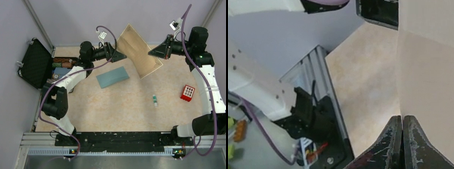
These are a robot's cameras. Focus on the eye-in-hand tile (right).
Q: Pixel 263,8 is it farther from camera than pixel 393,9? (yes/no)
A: Yes.
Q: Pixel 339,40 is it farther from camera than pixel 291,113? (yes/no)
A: Yes.
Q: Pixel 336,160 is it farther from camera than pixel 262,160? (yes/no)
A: No.
